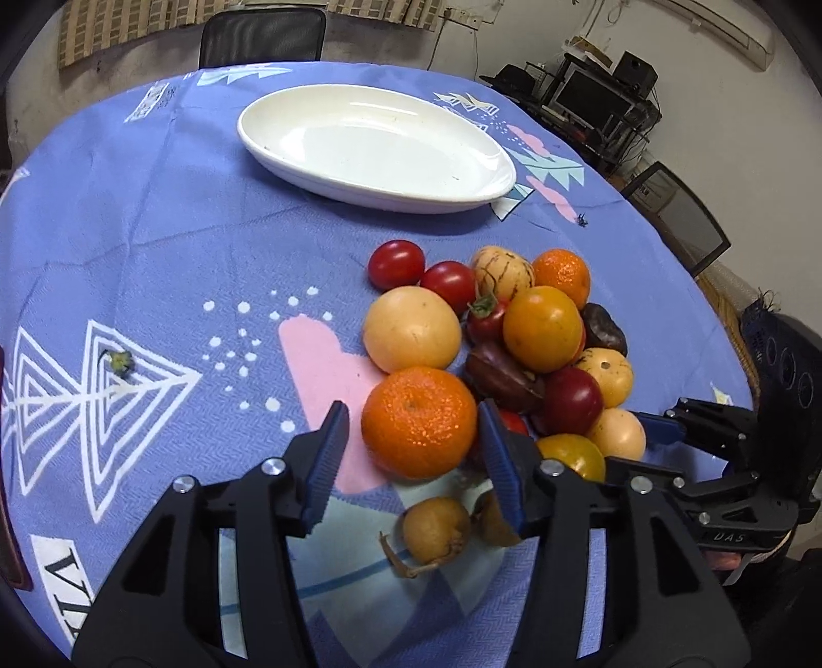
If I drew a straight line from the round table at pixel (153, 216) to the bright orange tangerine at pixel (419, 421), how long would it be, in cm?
21.4 centimetres
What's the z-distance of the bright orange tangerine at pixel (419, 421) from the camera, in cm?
10.7 centimetres
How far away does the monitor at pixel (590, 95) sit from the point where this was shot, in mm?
1158 millimetres
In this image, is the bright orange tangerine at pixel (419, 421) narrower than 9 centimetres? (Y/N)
Y
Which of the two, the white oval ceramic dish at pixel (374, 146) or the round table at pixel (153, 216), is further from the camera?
the white oval ceramic dish
